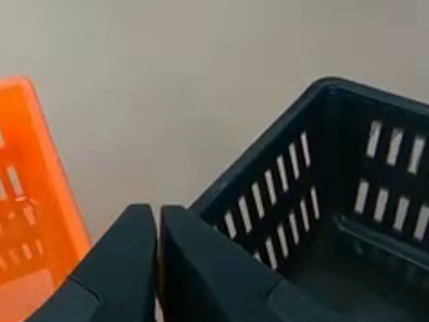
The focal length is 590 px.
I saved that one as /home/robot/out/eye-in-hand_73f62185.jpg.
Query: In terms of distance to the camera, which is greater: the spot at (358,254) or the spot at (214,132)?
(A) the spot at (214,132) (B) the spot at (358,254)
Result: A
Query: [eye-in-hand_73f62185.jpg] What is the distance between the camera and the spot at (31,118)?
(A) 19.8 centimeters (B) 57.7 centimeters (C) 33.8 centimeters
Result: A
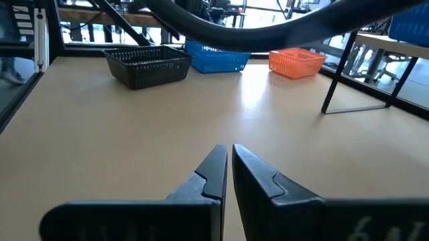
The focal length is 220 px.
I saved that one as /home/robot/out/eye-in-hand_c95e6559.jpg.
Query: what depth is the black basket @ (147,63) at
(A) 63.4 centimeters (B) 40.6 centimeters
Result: B
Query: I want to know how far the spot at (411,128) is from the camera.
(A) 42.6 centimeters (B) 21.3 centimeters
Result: A
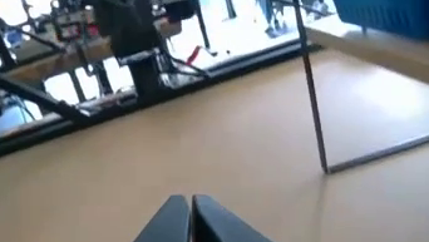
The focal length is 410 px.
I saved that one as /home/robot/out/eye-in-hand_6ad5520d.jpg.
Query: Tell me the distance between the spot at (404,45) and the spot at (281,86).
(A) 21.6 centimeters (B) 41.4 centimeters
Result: B
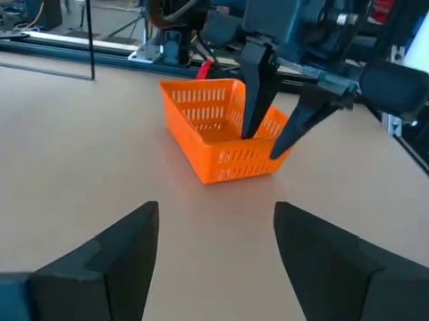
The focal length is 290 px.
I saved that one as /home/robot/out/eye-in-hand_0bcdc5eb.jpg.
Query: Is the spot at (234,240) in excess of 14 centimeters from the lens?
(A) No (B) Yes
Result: B
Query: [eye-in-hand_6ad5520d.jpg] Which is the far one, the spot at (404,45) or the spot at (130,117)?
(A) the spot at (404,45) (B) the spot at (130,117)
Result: B
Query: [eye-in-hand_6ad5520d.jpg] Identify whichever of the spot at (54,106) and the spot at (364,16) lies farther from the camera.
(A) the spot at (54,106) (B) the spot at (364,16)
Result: A
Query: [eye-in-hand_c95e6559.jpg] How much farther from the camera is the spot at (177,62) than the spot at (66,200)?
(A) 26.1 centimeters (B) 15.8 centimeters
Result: A
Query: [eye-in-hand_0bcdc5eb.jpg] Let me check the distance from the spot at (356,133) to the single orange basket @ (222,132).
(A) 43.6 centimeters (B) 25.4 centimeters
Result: B
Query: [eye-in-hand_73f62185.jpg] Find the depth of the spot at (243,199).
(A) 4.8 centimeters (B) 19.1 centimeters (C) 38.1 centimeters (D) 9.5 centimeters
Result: B
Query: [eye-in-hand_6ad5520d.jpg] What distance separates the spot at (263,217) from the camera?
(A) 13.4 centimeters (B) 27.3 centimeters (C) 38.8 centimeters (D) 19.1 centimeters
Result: C
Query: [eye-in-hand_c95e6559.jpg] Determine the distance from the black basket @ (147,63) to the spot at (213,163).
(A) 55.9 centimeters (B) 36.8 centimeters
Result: B
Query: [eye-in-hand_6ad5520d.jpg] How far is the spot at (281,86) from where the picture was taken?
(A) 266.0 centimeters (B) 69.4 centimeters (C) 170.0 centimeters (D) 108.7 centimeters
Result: B
